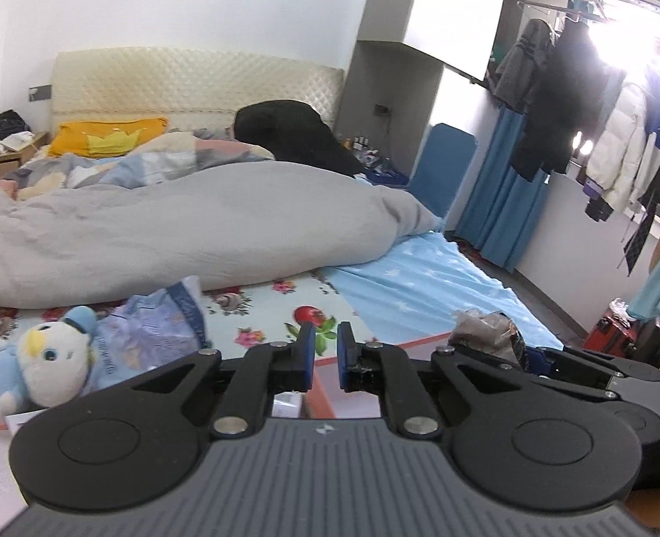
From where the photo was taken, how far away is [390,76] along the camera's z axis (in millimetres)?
1890

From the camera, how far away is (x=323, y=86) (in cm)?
180.1

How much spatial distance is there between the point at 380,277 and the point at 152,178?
71.9 centimetres

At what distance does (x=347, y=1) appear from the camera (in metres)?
1.55

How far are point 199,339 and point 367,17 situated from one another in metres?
2.05

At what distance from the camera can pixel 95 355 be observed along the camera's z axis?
360 millimetres

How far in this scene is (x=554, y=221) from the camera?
1900mm

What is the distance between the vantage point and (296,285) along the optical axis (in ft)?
2.38

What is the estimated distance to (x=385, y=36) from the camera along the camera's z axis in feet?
4.82

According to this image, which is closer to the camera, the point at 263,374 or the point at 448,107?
the point at 263,374

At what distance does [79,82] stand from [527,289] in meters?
3.26

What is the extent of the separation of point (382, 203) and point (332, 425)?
3.013ft

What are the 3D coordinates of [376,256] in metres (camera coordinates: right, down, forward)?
(0.127, -0.034, 0.882)

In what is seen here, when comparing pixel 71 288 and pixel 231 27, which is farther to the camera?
pixel 231 27

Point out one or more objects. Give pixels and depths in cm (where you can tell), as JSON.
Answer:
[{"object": "crumpled bag", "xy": [155, 333], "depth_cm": 42.1}, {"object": "grey duvet", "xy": [189, 229], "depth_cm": 65.8}, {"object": "plush toy", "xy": [47, 363]}, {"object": "bed", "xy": [414, 281], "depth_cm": 84.7}]

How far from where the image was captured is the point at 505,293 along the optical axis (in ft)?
2.98

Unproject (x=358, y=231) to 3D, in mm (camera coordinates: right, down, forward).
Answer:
(74, -96, 835)
